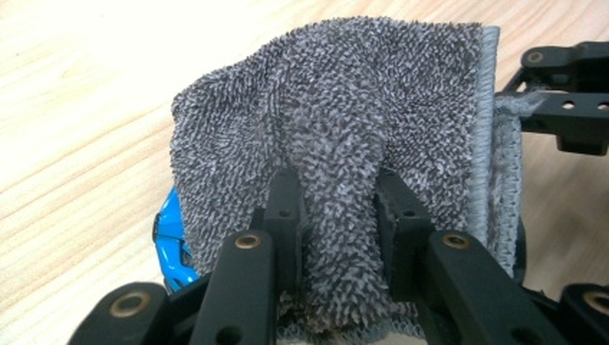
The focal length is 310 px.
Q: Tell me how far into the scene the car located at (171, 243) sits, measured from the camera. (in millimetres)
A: It's about 128 millimetres away.
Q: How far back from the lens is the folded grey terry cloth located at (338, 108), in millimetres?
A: Looks like 88 millimetres.
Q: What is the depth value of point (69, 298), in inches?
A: Approximately 5.3 inches.
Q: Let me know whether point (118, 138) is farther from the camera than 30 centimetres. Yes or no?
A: no
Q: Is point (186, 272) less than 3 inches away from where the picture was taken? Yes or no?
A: no
